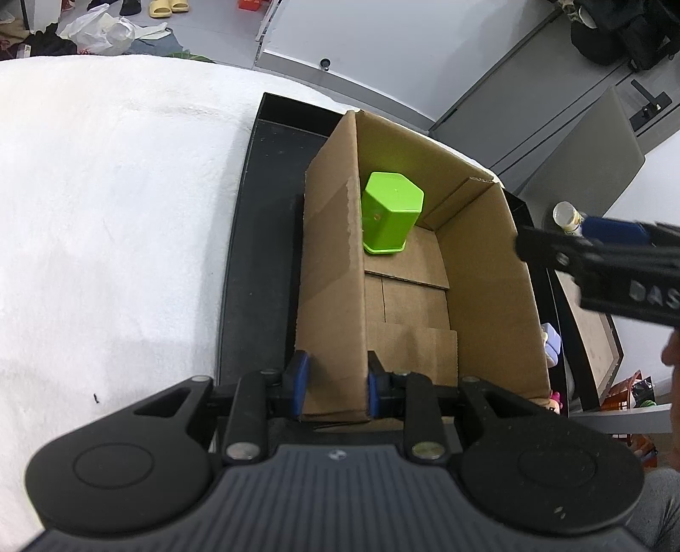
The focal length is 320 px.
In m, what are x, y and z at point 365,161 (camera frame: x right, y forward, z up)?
(0.023, 0.248, 0.103)

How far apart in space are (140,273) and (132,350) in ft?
0.178

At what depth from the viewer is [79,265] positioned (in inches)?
6.54

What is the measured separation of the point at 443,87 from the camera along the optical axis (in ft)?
4.017

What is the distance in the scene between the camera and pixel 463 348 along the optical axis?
0.266m

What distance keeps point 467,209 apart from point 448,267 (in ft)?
0.204

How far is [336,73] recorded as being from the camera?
45.72 inches

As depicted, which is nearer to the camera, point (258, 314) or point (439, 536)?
point (439, 536)

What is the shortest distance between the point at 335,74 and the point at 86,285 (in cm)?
136.5

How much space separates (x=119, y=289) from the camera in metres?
0.177

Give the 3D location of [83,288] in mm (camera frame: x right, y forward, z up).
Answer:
(-172, 163, -2)

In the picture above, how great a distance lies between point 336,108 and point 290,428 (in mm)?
361

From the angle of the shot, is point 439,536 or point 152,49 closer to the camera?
point 439,536

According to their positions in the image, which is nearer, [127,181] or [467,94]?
[127,181]

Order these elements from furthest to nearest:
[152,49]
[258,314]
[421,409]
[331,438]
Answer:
[152,49]
[258,314]
[331,438]
[421,409]

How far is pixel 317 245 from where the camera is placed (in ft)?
0.624

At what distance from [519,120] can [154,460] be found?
1.390 metres

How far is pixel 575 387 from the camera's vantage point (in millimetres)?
419

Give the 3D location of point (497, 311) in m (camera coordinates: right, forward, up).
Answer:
(0.133, 0.241, -0.022)

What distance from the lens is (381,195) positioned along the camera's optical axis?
0.237m

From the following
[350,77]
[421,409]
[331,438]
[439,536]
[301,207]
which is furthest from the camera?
[350,77]

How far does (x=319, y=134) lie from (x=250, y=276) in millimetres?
194

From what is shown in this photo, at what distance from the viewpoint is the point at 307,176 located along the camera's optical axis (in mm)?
241
